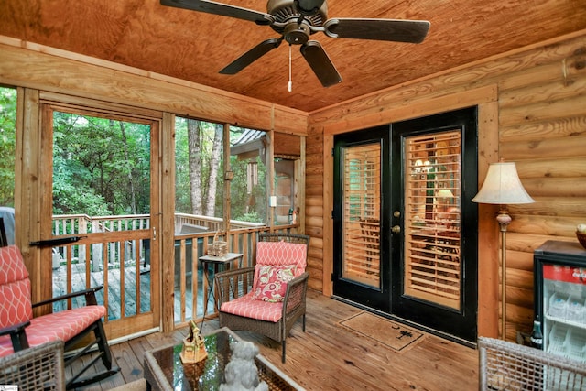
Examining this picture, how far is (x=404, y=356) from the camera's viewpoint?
2553 mm

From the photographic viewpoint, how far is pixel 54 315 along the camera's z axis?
2.23m

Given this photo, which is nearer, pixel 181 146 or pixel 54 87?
pixel 54 87

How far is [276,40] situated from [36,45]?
216 cm

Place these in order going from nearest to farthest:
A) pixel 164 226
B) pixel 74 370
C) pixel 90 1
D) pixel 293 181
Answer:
pixel 90 1 → pixel 74 370 → pixel 164 226 → pixel 293 181

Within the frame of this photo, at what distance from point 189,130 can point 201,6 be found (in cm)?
213

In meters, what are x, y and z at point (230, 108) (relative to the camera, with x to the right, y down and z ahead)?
(-0.75, -1.05, 3.54)

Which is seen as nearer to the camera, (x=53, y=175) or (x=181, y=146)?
(x=53, y=175)

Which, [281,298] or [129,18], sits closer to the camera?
[129,18]

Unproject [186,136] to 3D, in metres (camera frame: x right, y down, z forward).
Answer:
(-1.18, -0.65, 3.25)

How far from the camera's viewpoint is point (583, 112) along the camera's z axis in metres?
2.19

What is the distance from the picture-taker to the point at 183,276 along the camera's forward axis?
10.5 feet

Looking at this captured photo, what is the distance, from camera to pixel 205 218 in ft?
11.2

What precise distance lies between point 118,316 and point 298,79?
2984mm

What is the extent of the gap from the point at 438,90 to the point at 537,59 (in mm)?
792

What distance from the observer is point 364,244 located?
367 cm

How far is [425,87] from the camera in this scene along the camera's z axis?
3.09 m

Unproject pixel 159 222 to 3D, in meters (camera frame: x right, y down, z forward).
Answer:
(-1.38, 0.27, 3.05)

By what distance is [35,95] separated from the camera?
238cm

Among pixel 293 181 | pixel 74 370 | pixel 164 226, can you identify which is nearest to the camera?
pixel 74 370

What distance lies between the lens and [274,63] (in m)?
2.74

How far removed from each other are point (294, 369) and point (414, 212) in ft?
6.39

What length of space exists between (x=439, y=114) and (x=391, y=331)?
7.39 ft
